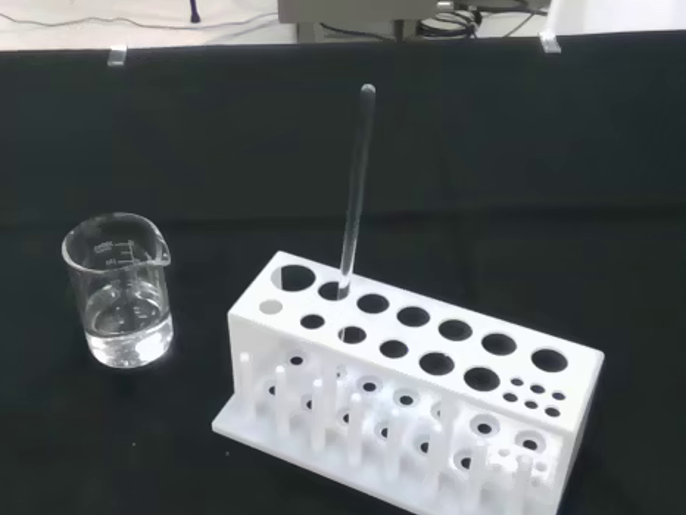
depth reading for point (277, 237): 781 millimeters.
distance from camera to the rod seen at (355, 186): 535 millimeters.
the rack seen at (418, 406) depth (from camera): 554 millimeters.
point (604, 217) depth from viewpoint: 807 millimeters.
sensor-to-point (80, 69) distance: 1006 millimeters.
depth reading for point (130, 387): 648 millimeters.
